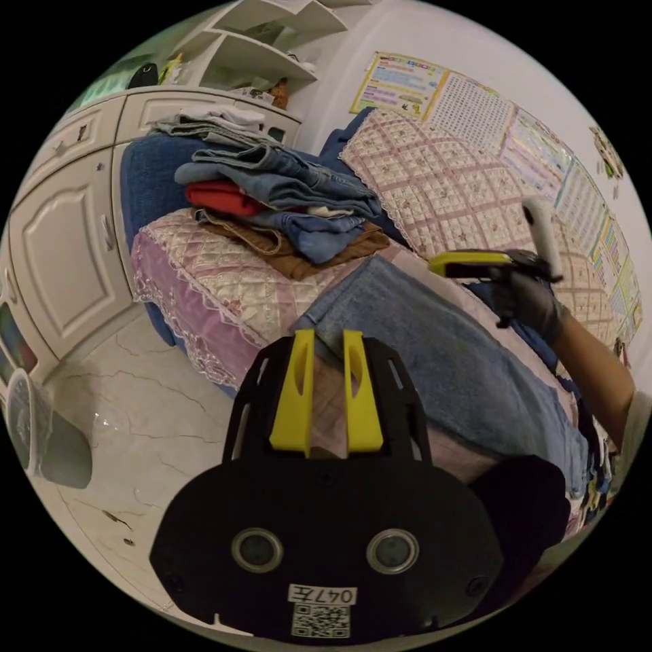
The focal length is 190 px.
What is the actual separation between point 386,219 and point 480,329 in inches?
23.18

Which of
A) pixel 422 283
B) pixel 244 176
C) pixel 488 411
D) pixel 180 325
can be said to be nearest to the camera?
pixel 244 176

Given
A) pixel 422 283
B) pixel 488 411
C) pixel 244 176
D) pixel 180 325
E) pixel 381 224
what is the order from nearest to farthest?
pixel 244 176
pixel 488 411
pixel 180 325
pixel 422 283
pixel 381 224

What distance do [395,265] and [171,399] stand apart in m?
1.126

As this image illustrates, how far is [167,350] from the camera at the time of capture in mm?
835

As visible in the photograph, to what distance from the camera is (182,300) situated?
1.037 feet

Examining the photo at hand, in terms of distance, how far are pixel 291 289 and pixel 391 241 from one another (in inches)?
25.11

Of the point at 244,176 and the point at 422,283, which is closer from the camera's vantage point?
the point at 244,176

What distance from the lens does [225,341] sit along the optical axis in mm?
302

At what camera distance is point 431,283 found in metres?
0.569

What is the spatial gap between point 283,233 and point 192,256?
213 millimetres

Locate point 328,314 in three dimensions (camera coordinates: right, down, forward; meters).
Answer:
(-0.001, -0.026, 0.292)

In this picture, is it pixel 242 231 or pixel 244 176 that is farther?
pixel 242 231

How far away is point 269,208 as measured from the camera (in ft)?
0.949

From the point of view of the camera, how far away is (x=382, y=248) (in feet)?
1.999

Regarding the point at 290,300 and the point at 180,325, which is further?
the point at 180,325

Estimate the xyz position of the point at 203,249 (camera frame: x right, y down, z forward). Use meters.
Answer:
(-0.274, -0.179, 0.343)

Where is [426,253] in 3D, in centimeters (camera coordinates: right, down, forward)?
(43.5, -35.0, 75.2)

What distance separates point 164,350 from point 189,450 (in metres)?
0.561

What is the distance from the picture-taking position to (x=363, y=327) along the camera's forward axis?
29.9 centimetres

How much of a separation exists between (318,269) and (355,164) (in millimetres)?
736

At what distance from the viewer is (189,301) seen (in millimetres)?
308

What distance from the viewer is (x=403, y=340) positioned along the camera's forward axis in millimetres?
310
